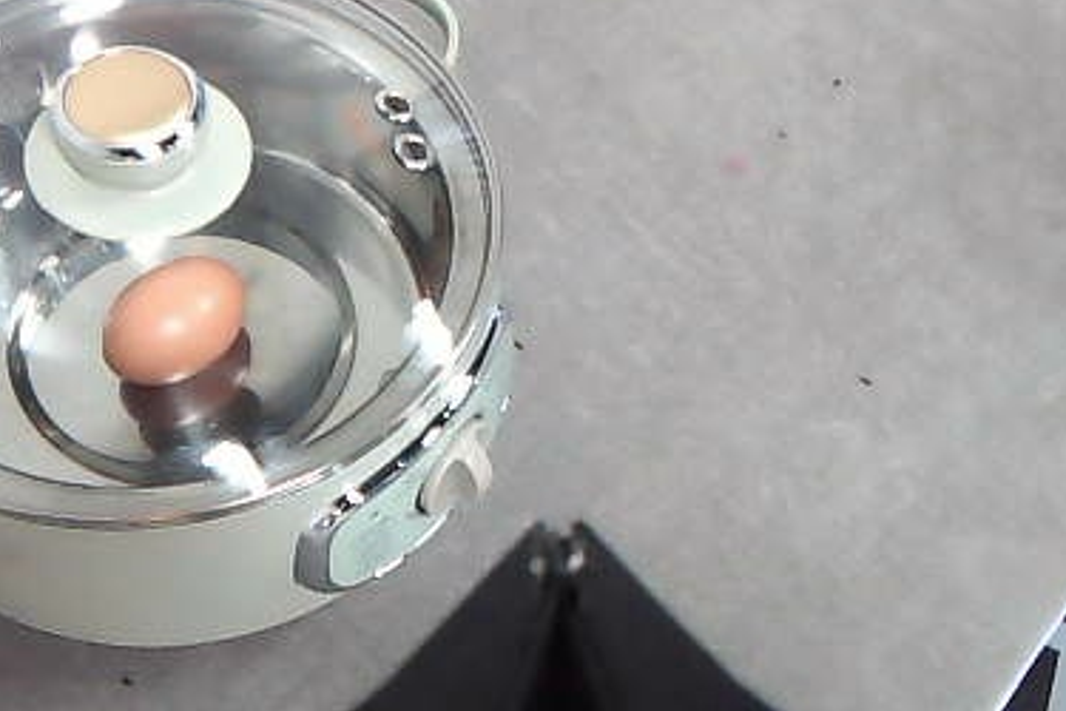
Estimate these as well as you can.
<question>How wide is the brown egg seen at x=174, y=319 from the gripper's point of view?</question>
<answer>0.058 meters</answer>
<question>Tell me the distance between the lid seen at x=103, y=118 and the brown egg seen at x=174, y=319.</question>
<answer>0.111 meters</answer>
